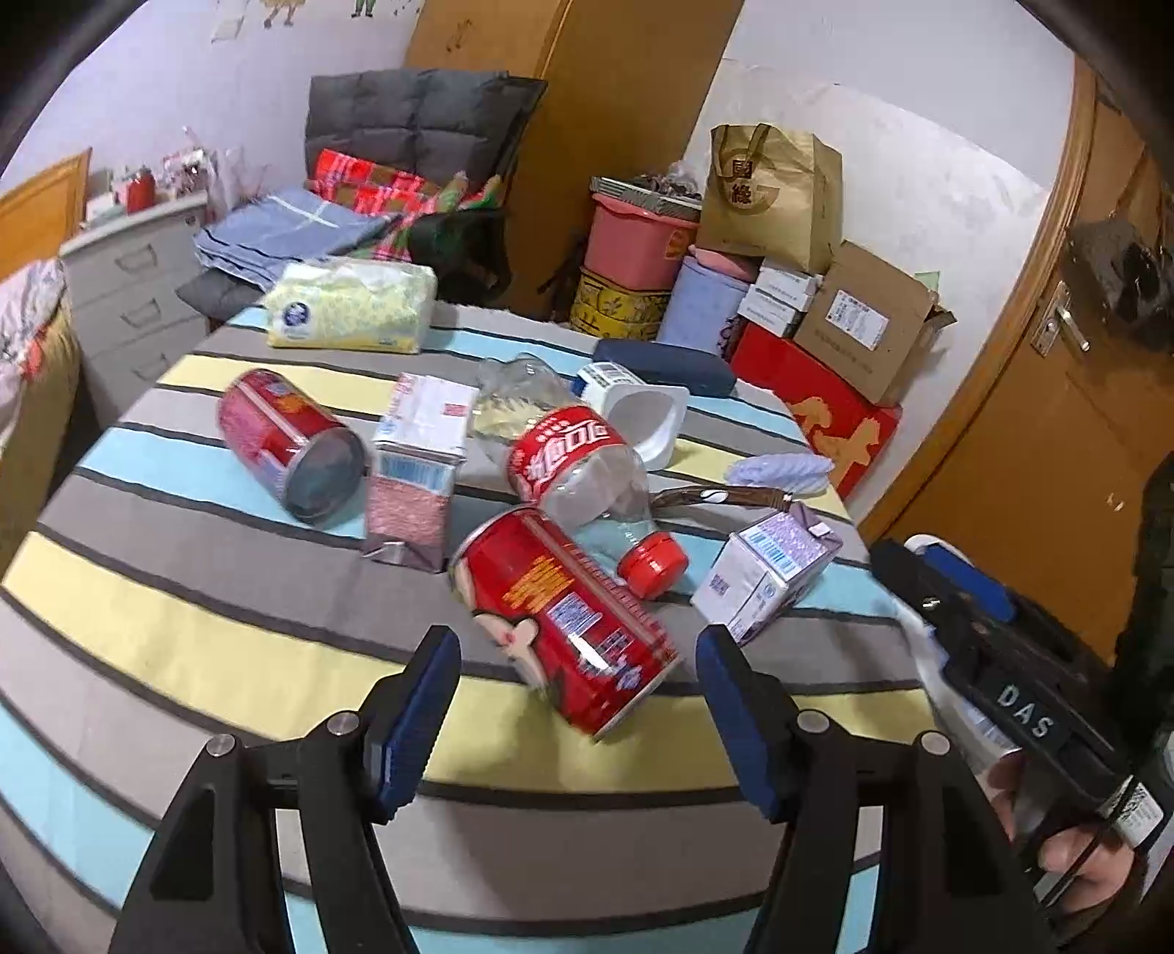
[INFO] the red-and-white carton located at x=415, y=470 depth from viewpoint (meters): 0.151
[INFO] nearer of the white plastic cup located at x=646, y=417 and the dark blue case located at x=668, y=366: white plastic cup
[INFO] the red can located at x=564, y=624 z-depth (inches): 5.6
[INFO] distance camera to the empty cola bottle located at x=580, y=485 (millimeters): 196
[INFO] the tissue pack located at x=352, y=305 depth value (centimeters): 27.4
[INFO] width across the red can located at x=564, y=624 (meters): 0.044
